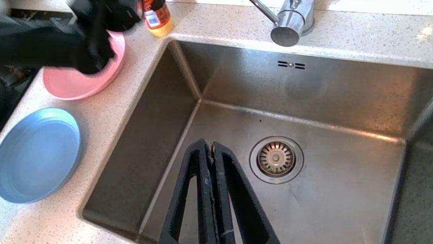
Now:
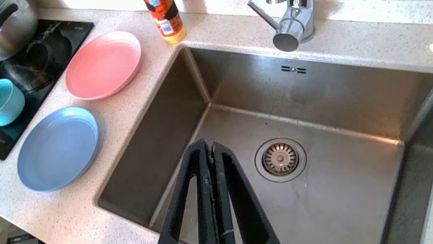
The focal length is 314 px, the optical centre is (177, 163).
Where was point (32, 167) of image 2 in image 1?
[8, 175]
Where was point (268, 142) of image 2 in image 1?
[263, 141]
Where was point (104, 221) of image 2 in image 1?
[90, 236]
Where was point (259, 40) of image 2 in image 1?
[254, 33]
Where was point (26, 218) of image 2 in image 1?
[4, 232]
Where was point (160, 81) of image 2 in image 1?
[147, 78]
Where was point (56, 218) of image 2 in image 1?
[37, 232]
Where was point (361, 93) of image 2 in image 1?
[363, 90]
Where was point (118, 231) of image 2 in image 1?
out of view
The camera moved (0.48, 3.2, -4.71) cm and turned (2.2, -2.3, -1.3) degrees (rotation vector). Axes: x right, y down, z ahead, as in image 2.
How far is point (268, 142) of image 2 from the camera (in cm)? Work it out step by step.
In image 1: (263, 141)
Lens distortion: small
Without the rotation = (263, 141) rotated by (-2.2, 2.3, 1.3) degrees = (277, 155)
Disparity in y = 155 - 142 = 13 px
Pixels from centre = 155 - 163 = -8 px
Depth = (focal length * move down - pixels from centre * move ahead) / disparity = (314 * 3.2 - (-8) * (-4.71)) / 13 = (1004.8 - 37.68) / 13 = 967.12 / 13 = 74.4 cm
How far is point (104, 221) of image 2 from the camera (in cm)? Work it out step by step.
In image 1: (90, 236)
Lens distortion: small
Without the rotation = (90, 236) rotated by (-2.2, 2.3, 1.3) degrees = (101, 246)
Disparity in y = 246 - 221 = 25 px
Pixels from centre = 246 - 163 = 83 px
Depth = (focal length * move down - pixels from centre * move ahead) / disparity = (314 * 3.2 - 83 * (-4.71)) / 25 = (1004.8 - (-390.93)) / 25 = 1395.73 / 25 = 55.8 cm
